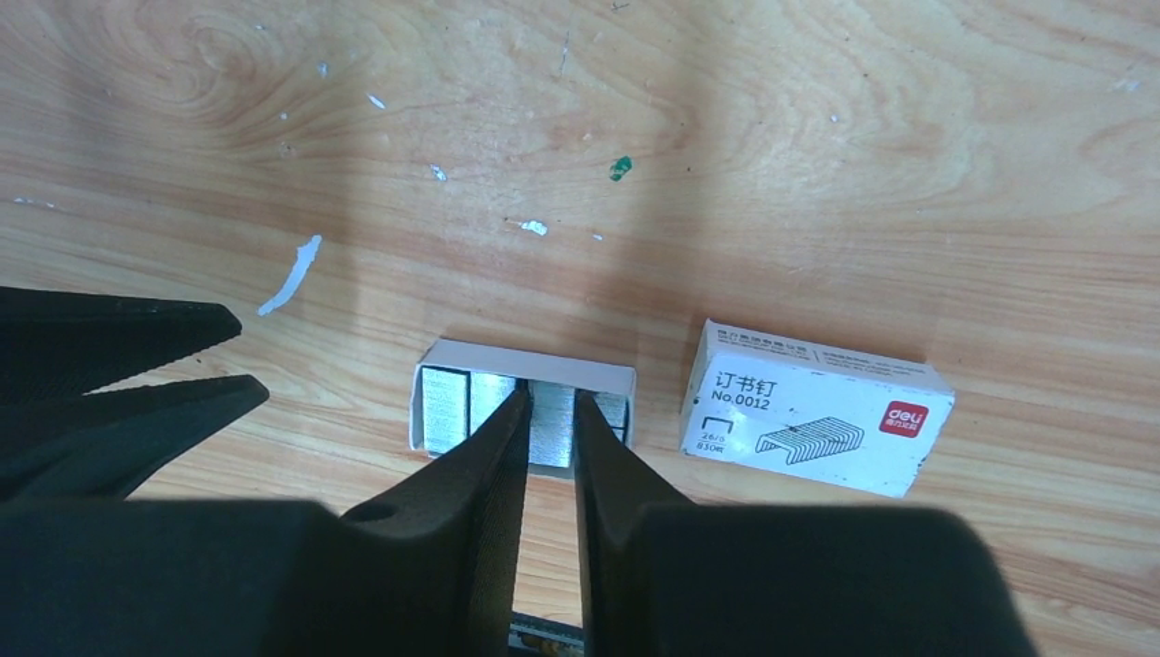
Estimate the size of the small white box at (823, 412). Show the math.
Real size: about 5.6 cm
Edge pixels: (690, 385), (936, 436)
Apparent size = sqrt((936 - 690)^2 + (436 - 385)^2) = 251 px
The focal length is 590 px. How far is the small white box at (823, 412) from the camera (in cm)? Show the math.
Distance from the camera = focal length * real size / apparent size = 590 * 5.6 / 251 = 13.2 cm
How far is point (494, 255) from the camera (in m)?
0.15
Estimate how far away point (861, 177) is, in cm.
12.6
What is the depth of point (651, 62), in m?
0.12
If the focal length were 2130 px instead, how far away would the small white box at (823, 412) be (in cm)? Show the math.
Distance from the camera = focal length * real size / apparent size = 2130 * 5.6 / 251 = 47.5 cm
